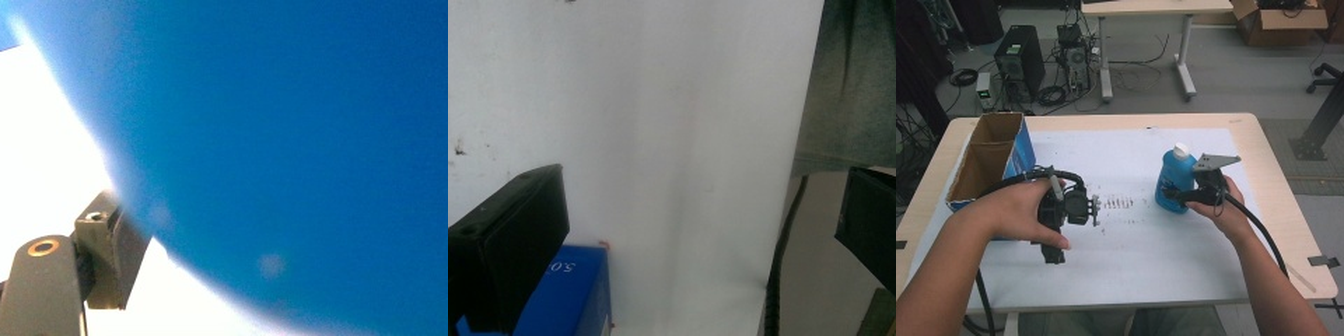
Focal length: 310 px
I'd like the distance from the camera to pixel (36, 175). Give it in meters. ~0.201 m
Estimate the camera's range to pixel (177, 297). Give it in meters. ~0.140 m
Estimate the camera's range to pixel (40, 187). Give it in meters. ~0.194 m
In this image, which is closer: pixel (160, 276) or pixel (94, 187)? Pixel (160, 276)
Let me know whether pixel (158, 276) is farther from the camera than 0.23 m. No
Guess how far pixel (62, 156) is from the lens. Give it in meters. ~0.212 m
